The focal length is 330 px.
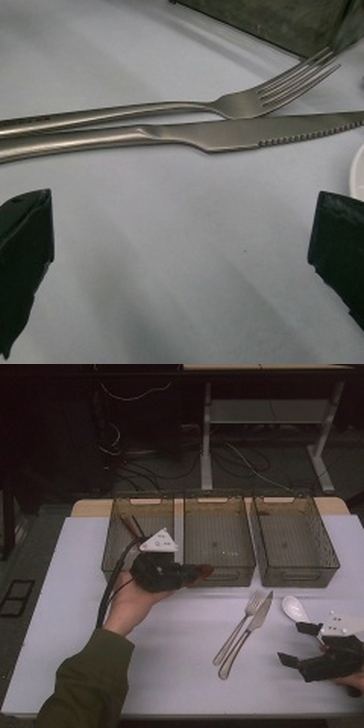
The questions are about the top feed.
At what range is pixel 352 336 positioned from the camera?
114 mm

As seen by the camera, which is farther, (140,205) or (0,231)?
(140,205)

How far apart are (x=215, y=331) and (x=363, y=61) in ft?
0.608

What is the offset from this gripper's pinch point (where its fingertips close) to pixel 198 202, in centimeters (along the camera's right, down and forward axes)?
(1.0, 0.0, 3.5)

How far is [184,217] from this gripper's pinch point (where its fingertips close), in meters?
0.031

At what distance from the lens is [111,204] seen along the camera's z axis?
0.486ft

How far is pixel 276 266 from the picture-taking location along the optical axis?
12.9 cm

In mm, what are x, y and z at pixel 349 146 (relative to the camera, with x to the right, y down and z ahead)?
(80, -17, 167)

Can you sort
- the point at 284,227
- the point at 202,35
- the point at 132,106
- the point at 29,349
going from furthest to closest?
the point at 202,35, the point at 132,106, the point at 284,227, the point at 29,349

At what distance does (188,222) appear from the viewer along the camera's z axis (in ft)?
0.464

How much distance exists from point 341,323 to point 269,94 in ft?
0.392

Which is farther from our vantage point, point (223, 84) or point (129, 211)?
point (223, 84)

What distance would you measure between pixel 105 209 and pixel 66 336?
54 mm

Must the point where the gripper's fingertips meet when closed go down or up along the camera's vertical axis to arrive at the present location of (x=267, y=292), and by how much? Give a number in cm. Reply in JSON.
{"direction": "down", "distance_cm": 3.1}

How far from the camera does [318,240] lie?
0.298ft

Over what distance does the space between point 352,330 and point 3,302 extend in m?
0.109

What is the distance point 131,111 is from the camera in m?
0.182

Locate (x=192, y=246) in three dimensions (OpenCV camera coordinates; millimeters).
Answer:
(4, 26, 134)

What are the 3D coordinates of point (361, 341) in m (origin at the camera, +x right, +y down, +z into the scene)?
(0.058, 0.052, 0.113)

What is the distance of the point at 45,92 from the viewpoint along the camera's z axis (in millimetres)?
202

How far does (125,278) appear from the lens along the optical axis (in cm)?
12.6

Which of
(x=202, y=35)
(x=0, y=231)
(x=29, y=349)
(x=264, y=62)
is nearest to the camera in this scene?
(x=0, y=231)

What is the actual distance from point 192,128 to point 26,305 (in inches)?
4.77

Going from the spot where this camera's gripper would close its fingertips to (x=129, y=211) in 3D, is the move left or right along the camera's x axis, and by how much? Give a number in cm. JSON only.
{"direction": "left", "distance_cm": 2.1}

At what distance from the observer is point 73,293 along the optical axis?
0.122 meters

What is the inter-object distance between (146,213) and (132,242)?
1.5 cm

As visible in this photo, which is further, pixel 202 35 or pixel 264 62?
pixel 202 35
